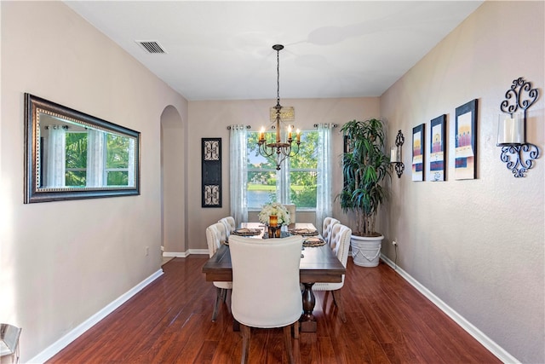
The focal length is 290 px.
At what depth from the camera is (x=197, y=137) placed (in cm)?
542

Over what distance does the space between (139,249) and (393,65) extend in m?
4.05

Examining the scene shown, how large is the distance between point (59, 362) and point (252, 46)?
3342 millimetres

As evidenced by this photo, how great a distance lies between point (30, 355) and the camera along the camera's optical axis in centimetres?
212

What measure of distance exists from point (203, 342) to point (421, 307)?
7.54ft

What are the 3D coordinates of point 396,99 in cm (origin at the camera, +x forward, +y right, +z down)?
(448, 190, -127)

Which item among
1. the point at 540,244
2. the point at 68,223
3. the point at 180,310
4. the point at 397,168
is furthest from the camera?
the point at 397,168

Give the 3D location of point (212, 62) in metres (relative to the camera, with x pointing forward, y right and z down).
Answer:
(3.67, -0.75, -1.50)

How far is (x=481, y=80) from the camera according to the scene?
251 cm

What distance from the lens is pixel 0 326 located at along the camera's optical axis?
4.42 feet

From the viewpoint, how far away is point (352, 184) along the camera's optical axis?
486 centimetres

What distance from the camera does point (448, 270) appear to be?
3.00 m

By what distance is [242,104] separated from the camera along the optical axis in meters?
5.37

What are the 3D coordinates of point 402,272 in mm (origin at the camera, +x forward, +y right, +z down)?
(4180, 1860, 1293)

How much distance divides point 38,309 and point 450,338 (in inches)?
132

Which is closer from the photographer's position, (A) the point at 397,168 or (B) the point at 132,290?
(B) the point at 132,290

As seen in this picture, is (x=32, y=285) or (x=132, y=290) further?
(x=132, y=290)

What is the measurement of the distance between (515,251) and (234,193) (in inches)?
157

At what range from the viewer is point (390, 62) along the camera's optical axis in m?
3.72

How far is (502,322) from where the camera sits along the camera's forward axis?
2.25m

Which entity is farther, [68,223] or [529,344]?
[68,223]

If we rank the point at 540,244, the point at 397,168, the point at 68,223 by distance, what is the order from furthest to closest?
the point at 397,168 → the point at 68,223 → the point at 540,244

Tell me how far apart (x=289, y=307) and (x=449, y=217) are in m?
2.00
